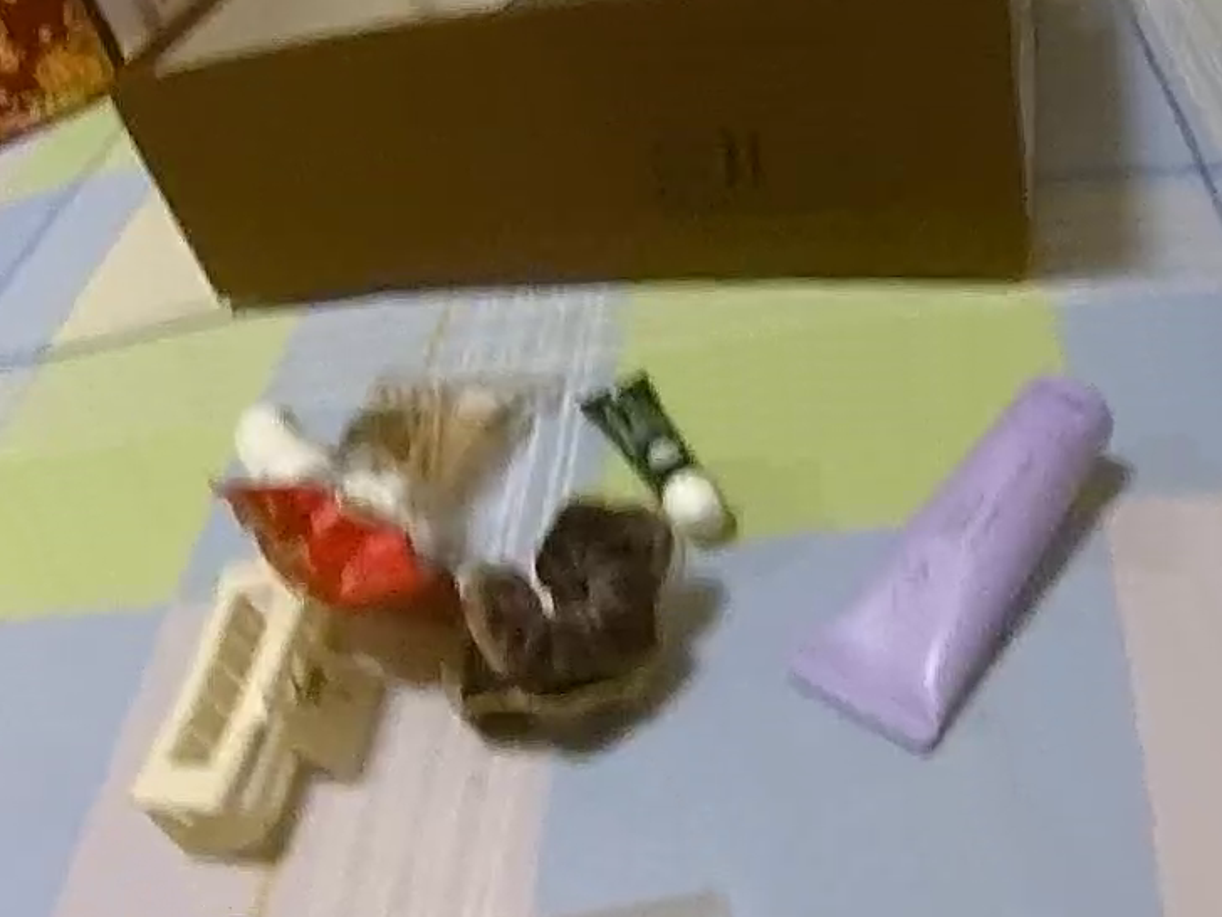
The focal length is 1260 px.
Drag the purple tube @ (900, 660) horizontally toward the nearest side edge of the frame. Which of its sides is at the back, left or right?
Left
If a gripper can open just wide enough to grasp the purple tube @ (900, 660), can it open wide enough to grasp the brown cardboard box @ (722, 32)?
No
